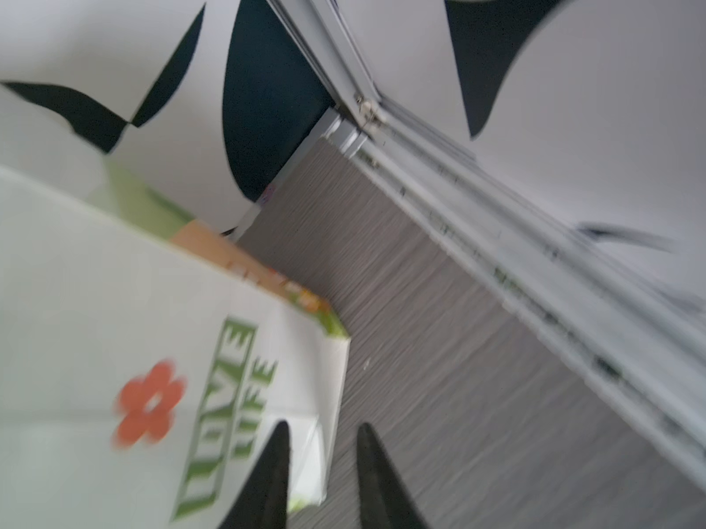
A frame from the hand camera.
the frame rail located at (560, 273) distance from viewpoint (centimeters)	20.4
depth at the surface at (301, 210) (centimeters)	28.4
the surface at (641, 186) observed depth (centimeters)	14.2
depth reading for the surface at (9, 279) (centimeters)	6.8
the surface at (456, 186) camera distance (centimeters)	24.9
